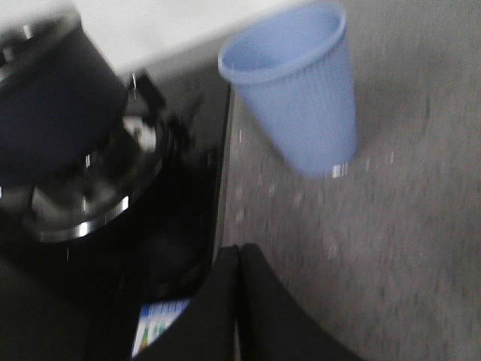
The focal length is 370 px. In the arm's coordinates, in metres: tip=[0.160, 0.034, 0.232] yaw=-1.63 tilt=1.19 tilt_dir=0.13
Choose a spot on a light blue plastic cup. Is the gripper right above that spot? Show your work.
Light blue plastic cup: at (297, 90)
Going straight down, the gripper lands: below the picture
Error right in the picture ≈ 0.025 m
Error up in the picture ≈ 0.119 m
Picture right, in the arm's axes = (cos(yaw), sin(yaw)) = (cos(-1.63), sin(-1.63)) = (-0.059, -0.998)
Picture up, in the arm's axes = (-sin(yaw), cos(yaw)) = (0.998, -0.059)
Move = error right × picture right + error up × picture up = 0.025 × (-0.059, -0.998) + 0.119 × (0.998, -0.059) = (0.117, -0.032) m
New position = tip + move = (0.160, 0.034) + (0.117, -0.032) = (0.277, 0.002) m
Distance to move = √(0.117² + (-0.032)²) = 0.121 m
Lined up (within 0.02 m)? 0.121 ≥ 0.02, so no
